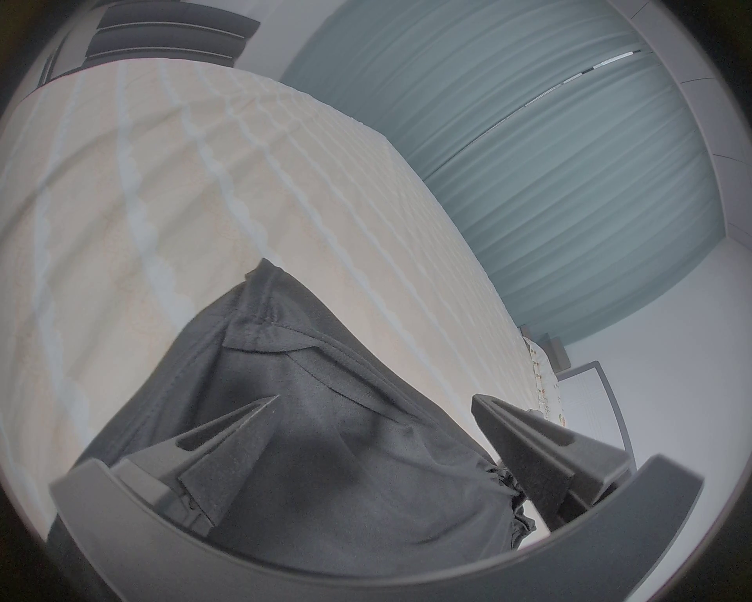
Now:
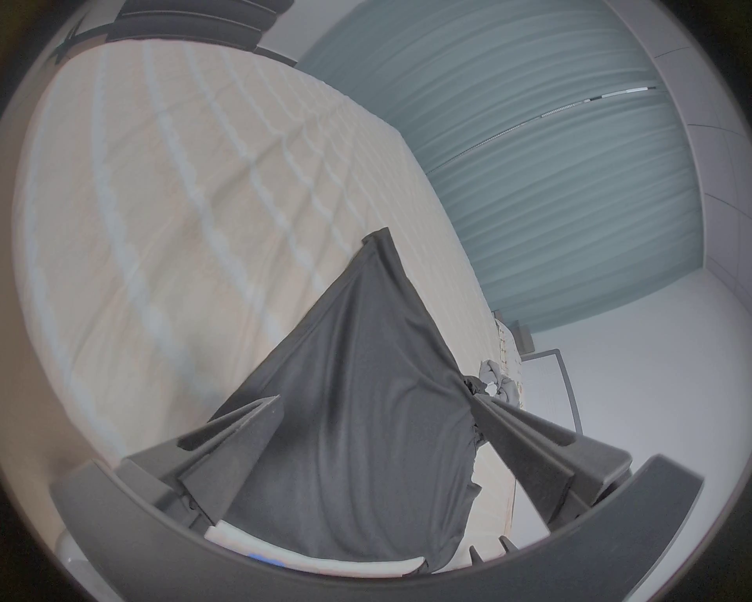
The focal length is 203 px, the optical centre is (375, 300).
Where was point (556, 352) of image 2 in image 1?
[595, 364]
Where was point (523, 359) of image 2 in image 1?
[559, 378]
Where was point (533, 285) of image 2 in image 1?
[562, 291]
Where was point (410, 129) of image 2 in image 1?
[400, 134]
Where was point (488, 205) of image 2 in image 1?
[499, 205]
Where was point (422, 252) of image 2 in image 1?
[419, 276]
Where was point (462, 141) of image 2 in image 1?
[458, 137]
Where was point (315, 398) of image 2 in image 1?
out of view
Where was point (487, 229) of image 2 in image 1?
[502, 234]
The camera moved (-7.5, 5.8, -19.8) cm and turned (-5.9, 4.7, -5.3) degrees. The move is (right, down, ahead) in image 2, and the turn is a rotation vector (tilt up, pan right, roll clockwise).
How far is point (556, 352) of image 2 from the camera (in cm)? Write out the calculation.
Match in image 1: (595, 364)
Lens distortion: too large to triangulate
Depth ≈ 129.6 cm
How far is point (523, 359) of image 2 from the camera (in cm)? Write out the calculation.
Match in image 1: (559, 378)
Lens distortion: too large to triangulate
Depth ≈ 145.8 cm
